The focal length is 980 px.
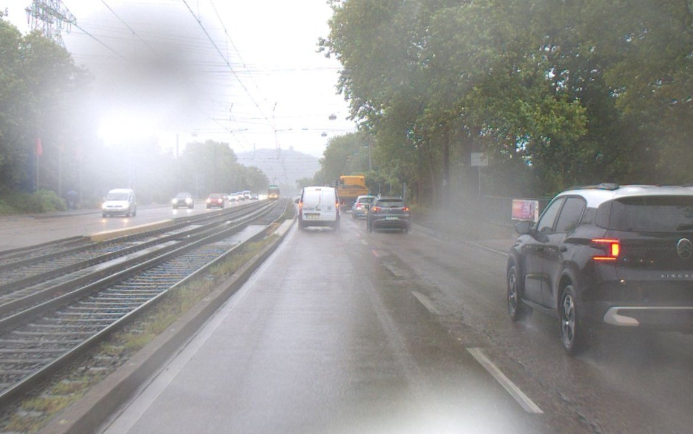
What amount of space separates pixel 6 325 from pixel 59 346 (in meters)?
1.54

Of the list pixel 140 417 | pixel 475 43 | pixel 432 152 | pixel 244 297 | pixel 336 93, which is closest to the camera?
pixel 140 417

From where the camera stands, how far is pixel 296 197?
4244 cm

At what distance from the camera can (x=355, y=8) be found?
5250cm

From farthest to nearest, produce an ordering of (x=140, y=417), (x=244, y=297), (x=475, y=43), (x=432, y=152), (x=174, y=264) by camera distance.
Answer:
(x=432, y=152)
(x=475, y=43)
(x=174, y=264)
(x=244, y=297)
(x=140, y=417)

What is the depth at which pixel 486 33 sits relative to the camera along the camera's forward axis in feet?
166

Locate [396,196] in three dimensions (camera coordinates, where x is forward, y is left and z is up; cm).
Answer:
(3984, -206, 78)

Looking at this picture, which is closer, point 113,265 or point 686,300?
point 686,300

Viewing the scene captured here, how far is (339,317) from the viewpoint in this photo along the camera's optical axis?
1215 cm

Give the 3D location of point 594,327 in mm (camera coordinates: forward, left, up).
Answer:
(8699, -2205, -936)

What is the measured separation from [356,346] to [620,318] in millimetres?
2692

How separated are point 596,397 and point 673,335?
873mm

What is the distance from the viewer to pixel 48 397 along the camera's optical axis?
841 centimetres

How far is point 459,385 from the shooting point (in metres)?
7.86

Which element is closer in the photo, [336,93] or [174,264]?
[174,264]

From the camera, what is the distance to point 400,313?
41.0 ft

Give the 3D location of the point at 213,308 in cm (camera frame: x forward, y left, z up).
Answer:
(1247, 169, -110)

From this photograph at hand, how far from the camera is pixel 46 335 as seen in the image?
40.4 ft

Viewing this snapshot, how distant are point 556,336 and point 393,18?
143 ft

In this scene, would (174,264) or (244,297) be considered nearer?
(244,297)

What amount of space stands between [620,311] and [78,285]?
1235 centimetres

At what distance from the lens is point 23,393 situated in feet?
26.8

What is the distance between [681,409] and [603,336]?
1661mm
